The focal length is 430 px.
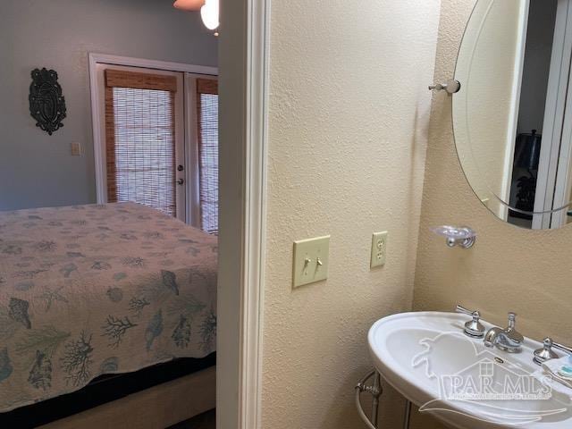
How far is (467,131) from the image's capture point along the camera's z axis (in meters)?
1.16

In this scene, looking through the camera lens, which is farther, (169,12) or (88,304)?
(169,12)

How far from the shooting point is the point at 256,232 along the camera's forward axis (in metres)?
0.86

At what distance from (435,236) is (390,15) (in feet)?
2.04

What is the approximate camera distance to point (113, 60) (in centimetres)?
386

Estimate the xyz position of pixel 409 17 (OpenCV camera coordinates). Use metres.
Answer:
(0.32, -0.51, 1.11)

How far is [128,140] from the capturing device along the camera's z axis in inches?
162

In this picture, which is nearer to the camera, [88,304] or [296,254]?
[296,254]

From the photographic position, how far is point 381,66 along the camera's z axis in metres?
1.06

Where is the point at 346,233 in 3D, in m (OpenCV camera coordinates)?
(0.15, 0.05, 1.08)

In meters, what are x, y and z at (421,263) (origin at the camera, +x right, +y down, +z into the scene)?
(0.41, 0.15, 1.31)

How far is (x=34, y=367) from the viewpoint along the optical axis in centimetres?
147

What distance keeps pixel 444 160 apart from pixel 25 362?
4.95 feet

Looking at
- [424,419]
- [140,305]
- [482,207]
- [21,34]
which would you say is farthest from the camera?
[21,34]

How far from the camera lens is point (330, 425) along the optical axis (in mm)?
1158

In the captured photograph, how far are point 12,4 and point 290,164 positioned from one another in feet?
12.0

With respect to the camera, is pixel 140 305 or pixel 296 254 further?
pixel 140 305

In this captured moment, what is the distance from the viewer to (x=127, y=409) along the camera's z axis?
1.69 m

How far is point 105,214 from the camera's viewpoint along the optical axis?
2.92 metres

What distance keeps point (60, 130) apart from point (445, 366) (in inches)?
147

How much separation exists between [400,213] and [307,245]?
0.39 meters

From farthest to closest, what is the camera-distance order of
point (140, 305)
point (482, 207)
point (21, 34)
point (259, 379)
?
1. point (21, 34)
2. point (140, 305)
3. point (482, 207)
4. point (259, 379)

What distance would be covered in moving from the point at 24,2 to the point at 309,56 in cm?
359
